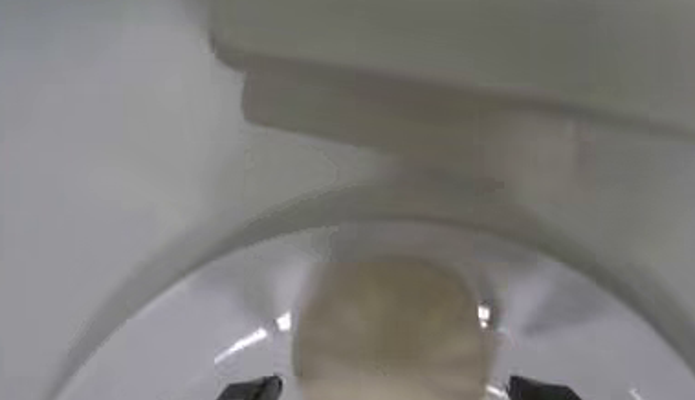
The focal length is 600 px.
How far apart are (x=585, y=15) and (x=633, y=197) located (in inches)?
8.66

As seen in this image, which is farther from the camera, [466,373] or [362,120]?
[362,120]

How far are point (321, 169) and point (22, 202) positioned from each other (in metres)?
0.137

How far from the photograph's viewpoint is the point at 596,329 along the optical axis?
0.238m

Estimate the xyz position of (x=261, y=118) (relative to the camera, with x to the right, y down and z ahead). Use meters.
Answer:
(-0.040, -0.037, 0.284)

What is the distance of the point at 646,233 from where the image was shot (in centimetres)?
27.1

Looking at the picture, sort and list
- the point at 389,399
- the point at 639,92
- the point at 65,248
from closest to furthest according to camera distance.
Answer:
the point at 639,92, the point at 389,399, the point at 65,248

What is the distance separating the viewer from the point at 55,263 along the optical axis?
0.273 meters

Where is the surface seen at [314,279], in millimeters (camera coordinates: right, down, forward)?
(-13, 33, 245)

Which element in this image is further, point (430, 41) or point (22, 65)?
point (22, 65)

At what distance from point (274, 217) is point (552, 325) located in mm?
130

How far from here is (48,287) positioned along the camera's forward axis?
271 millimetres

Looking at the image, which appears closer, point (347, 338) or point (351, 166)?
point (347, 338)

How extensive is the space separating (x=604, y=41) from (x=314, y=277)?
18.0 cm

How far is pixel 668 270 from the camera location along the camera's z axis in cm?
26.7

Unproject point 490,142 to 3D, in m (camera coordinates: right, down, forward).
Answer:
(0.067, -0.026, 0.280)

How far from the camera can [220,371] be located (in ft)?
0.814

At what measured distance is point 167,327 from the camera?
0.242 metres

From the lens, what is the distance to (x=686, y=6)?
3.11 inches

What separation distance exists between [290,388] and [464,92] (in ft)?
0.634

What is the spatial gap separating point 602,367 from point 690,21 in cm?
19.7

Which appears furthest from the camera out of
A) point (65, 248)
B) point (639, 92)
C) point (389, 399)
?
point (65, 248)

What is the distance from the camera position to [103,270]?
0.272 metres
